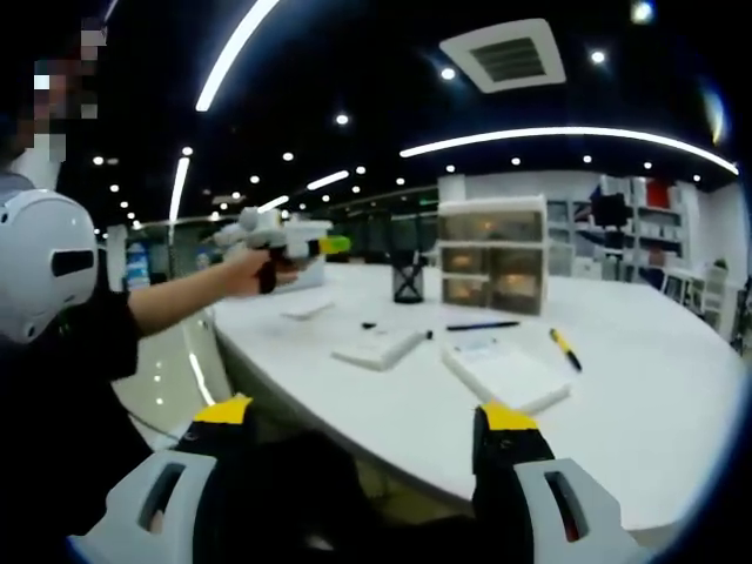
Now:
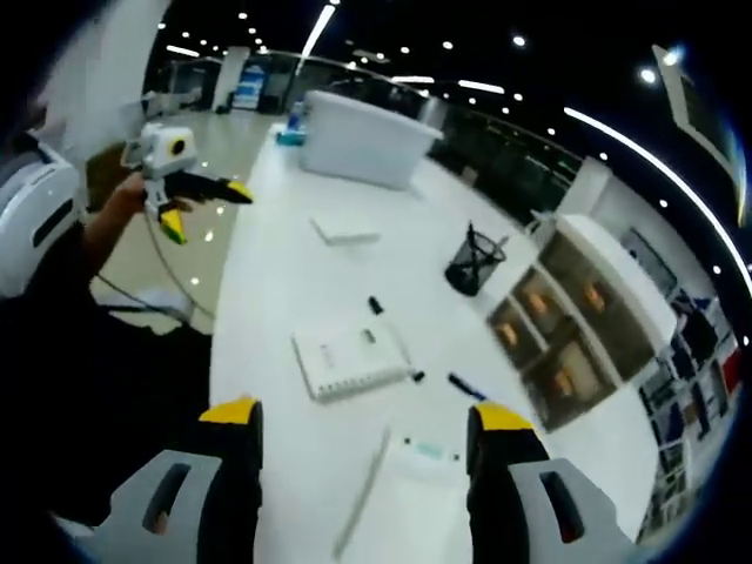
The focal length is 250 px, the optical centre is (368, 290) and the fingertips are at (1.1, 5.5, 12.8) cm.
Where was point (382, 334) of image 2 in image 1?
[388, 328]
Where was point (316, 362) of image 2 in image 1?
[363, 352]
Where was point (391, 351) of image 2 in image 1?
[403, 330]
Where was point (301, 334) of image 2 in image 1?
[339, 349]
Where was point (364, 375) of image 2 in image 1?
[401, 341]
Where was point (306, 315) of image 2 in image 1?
[328, 347]
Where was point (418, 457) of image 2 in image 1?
[474, 350]
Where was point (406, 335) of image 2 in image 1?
[402, 327]
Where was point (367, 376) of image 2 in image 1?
[403, 341]
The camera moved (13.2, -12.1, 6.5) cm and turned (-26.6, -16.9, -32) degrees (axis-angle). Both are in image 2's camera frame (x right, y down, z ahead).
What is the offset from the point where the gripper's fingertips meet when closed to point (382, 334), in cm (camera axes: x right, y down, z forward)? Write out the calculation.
In image 1: (388, 328)
Lens distortion: small
Without the rotation = (388, 328) rotated by (26.6, 16.9, 32) degrees = (473, 241)
Shift in y = 241 − 334 = -93 px
Pixels from centre = 241 − 290 = -49 px
Depth = (focal length × move down − pixels from centre × move ahead) ÷ shift = (250 × (-12.1) − (-49) × 6.5) ÷ (-93) = (-3025 − (-318.5)) ÷ (-93) = -2706.5 ÷ (-93) = 29.1 cm
Right of the camera = (x − centre x) × depth ÷ focal length = (382 − 368) × 29.1 ÷ 250 = 1.6 cm
Down from the camera = (y − centre y) × depth ÷ focal length = (334 − 290) × 29.1 ÷ 250 = 5.1 cm
Offset = (right, down, depth) − fingertips = (1.6, 5.1, 29.1) − (1.1, 5.5, 12.8) = (0.5, -0.4, 16.3) cm
Between the fingers? no
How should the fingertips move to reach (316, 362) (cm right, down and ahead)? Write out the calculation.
In image 1: (363, 352)
Lens distortion: small
Without the rotation = (363, 352) rotated by (26.6, 16.9, 32) degrees = (435, 248)
Shift in x = 435 − 316 = 119 px
Pixels from centre = 435 − 368 = 67 px
Depth = (focal length × move right − pixels from centre × move ahead) ÷ shift = (250 × 13.2 − 67 × 6.5) ÷ 119 = (3300 − 435.5) ÷ 119 = 2864.5 ÷ 119 = 24.1 cm
Right of the camera ≈ -5.2 cm
Down from the camera ≈ 7.2 cm
Offset = (right, down, depth) − fingertips = (-5.2, 7.2, 24.1) − (1.1, 5.5, 12.8) = (-6.3, 1.7, 11.3) cm
Between the fingers? no
